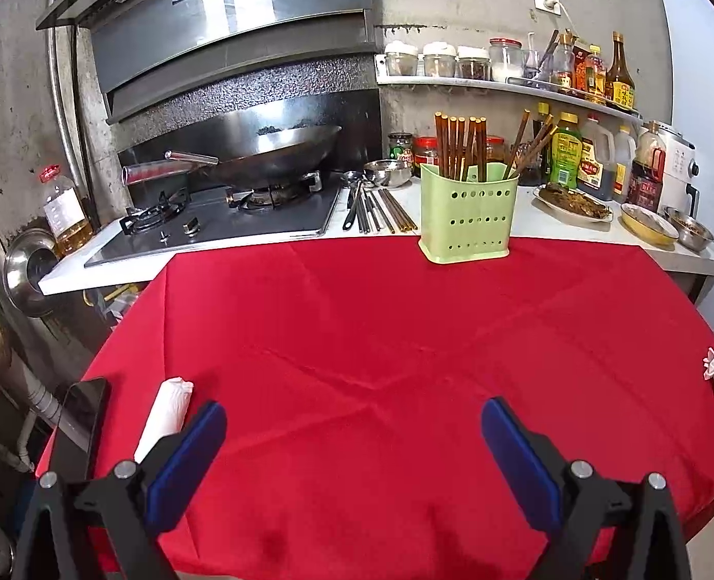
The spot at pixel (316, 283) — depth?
Somewhere near 46.8 cm.
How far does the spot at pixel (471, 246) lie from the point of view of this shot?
About 46.9 cm from the camera.
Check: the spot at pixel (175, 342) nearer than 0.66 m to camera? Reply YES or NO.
YES
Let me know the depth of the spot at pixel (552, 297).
Estimated at 40.0 cm.
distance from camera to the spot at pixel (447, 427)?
26.9 cm.
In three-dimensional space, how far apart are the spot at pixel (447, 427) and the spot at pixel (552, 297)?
I get 26.7 cm.
